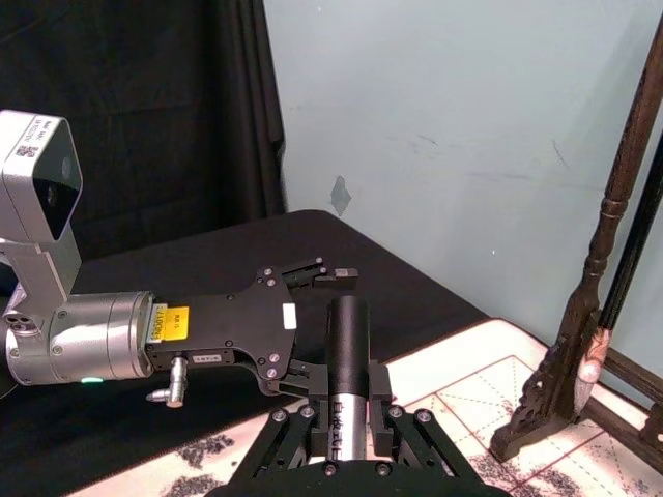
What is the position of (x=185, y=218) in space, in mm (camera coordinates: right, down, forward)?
(-332, -69, 946)

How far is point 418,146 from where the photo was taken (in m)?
0.51

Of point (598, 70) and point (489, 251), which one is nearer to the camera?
point (598, 70)

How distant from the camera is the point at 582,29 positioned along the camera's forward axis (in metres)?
0.32

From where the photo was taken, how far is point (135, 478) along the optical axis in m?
0.32

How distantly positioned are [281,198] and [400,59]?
477 mm

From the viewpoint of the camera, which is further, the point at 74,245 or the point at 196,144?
the point at 196,144

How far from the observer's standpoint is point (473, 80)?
0.42 m

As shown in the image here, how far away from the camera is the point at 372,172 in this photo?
0.61 meters

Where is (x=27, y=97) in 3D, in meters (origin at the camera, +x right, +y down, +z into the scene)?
(-0.526, -0.264, 0.705)

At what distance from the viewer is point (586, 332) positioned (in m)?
0.26

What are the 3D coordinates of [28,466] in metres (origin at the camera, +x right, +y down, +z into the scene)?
(-0.247, 0.179, 0.333)

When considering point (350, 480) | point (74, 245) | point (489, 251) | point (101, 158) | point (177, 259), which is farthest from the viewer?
point (101, 158)

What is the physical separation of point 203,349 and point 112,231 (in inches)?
28.27

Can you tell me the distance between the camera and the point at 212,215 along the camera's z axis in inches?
38.62

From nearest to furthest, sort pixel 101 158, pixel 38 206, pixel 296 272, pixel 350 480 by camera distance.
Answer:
pixel 350 480, pixel 38 206, pixel 296 272, pixel 101 158

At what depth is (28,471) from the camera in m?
0.33

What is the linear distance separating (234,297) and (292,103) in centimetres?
58.7

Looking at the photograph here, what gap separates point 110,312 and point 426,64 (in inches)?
16.36

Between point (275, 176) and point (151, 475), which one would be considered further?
point (275, 176)

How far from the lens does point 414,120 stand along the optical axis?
50.8 cm

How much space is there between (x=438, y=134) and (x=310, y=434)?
0.41 meters

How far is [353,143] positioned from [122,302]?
18.04 inches
